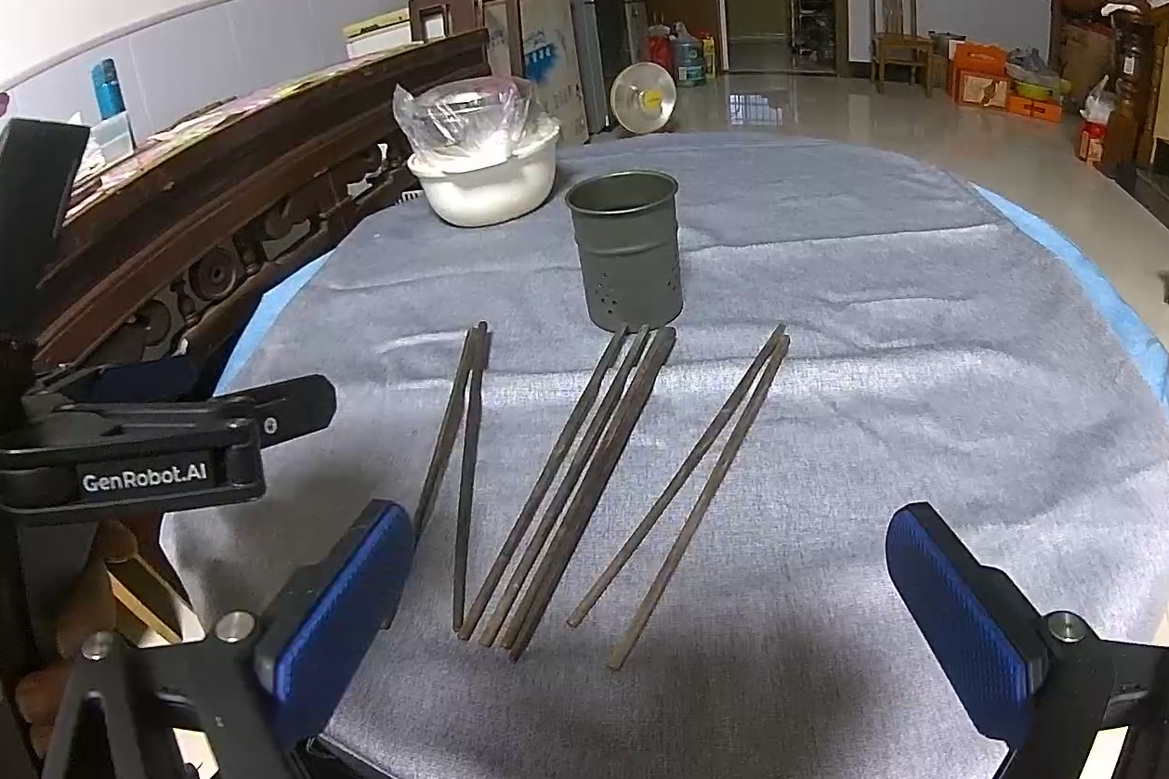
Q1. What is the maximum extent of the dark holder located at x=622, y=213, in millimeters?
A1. 124 mm

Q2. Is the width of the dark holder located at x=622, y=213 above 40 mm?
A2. yes

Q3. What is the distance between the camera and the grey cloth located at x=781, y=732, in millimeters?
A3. 192 mm

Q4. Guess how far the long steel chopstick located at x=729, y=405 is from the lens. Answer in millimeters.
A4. 361 mm

